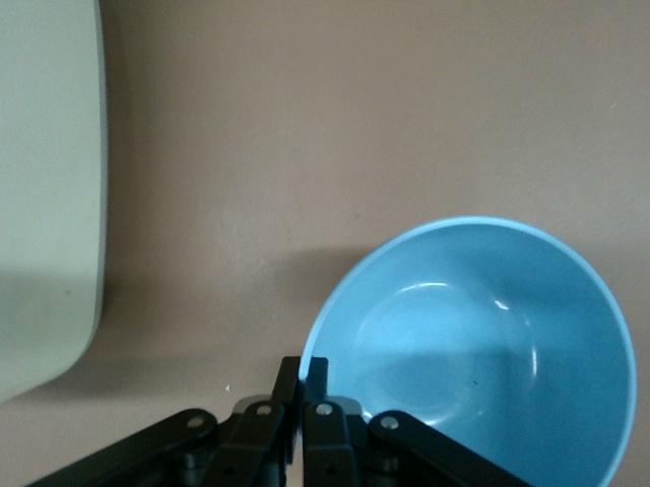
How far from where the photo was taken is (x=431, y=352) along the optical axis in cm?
18.7

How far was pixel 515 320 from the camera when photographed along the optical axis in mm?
178

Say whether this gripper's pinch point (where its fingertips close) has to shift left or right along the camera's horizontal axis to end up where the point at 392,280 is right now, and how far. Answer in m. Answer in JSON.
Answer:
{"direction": "right", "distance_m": 0.039}

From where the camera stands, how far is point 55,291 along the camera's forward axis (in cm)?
16.9

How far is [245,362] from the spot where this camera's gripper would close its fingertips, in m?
0.07

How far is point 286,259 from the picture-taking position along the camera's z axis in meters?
0.22

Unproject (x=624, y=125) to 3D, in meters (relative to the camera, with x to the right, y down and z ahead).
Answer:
(0.167, -0.069, 0.220)

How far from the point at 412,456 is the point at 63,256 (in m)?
0.17

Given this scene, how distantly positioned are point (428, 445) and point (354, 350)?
85 mm

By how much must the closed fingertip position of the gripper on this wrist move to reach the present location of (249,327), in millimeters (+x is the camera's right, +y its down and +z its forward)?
(-34, -18, 56)

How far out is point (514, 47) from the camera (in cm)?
22.2

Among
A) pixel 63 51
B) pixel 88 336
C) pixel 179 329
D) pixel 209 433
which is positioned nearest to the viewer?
pixel 209 433

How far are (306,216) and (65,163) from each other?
11.7 cm

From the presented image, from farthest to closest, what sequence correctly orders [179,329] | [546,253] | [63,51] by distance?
[179,329]
[63,51]
[546,253]

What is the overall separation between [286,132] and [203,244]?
0.08 metres

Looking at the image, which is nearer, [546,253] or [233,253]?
[546,253]

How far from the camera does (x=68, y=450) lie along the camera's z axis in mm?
219

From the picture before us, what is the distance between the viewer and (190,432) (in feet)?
0.35

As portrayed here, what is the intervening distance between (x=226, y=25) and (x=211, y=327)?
17.3 centimetres

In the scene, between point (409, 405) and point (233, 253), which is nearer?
point (409, 405)

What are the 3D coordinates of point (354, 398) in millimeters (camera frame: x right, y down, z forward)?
(12, 70, 182)

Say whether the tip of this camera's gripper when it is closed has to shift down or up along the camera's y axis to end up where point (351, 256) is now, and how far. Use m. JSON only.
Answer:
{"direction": "up", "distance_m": 0.058}

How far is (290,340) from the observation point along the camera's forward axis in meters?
0.22

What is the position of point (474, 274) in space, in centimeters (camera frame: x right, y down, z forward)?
(6.5, 1.2, 17.4)

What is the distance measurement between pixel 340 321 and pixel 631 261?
0.17 metres

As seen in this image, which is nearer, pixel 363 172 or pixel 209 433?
pixel 209 433

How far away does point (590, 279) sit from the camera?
5.71 inches
